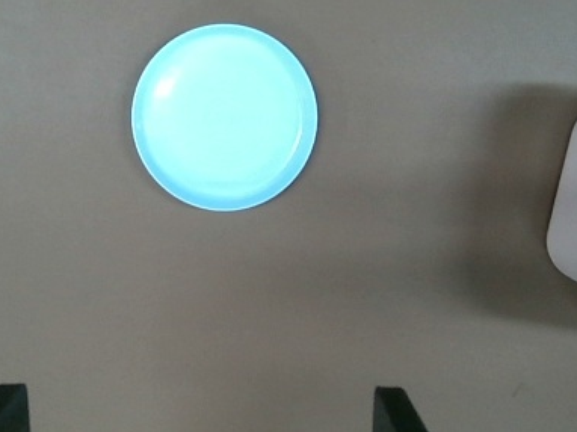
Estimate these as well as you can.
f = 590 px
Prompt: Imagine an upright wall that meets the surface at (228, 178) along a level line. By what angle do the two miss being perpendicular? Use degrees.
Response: about 2°

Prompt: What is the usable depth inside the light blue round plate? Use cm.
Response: about 1 centimeter

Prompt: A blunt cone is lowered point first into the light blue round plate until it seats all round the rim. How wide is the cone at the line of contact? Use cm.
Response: about 17 centimeters

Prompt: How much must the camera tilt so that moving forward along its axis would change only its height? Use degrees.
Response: about 12°

